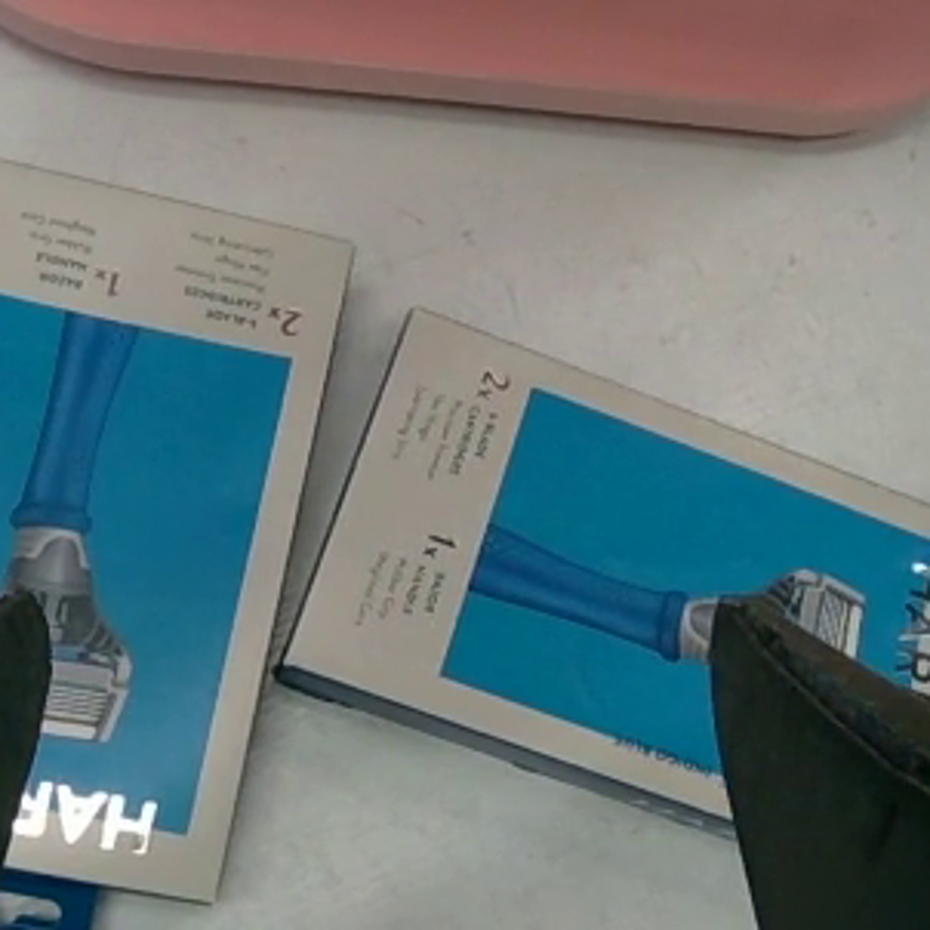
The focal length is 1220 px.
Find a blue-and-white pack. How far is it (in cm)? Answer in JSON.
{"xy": [543, 537], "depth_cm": 34.2}
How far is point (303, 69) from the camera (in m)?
0.383
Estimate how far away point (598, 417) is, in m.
0.356
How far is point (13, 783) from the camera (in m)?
0.138
